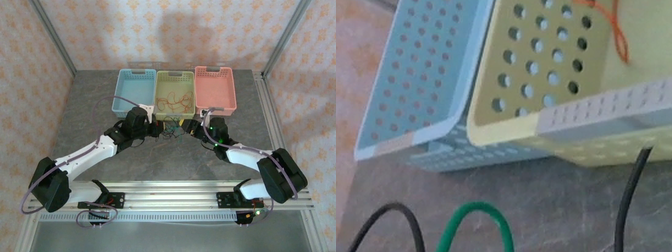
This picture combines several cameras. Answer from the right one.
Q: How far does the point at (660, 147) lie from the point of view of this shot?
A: About 22.5 centimetres
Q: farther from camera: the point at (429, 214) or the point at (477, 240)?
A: The point at (429, 214)
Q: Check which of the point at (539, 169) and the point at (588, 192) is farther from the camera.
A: The point at (539, 169)
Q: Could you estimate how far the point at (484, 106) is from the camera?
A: About 26.3 centimetres
